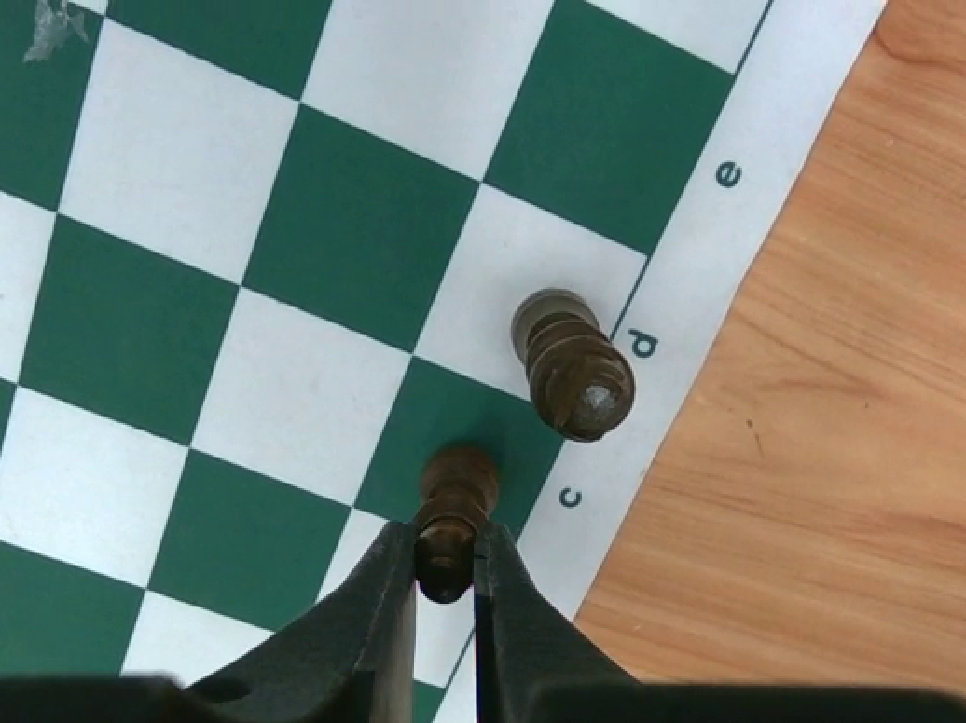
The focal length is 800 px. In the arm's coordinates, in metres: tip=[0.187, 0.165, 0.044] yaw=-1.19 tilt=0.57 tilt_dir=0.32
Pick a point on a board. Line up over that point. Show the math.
Board: at (129, 246)
Where the gripper would land: (449, 548)
Offset right in the image ~ -0.062 m
Offset up in the image ~ 0.054 m
Image right, in the arm's axes = (cos(yaw), sin(yaw)) = (cos(-1.19), sin(-1.19)) = (0.372, -0.928)
Image up, in the arm's axes = (-sin(yaw), cos(yaw)) = (0.928, 0.372)
Move = offset right * image right + offset up * image up = -0.062 * (0.372, -0.928) + 0.054 * (0.928, 0.372) = (0.027, 0.078) m
Target = tip + move = (0.187, 0.165) + (0.027, 0.078) = (0.214, 0.243) m
Length of the move = sqrt(0.027**2 + 0.078**2) = 0.083 m
Lined up already (within 0.02 m)? 0.083 >= 0.02, so no
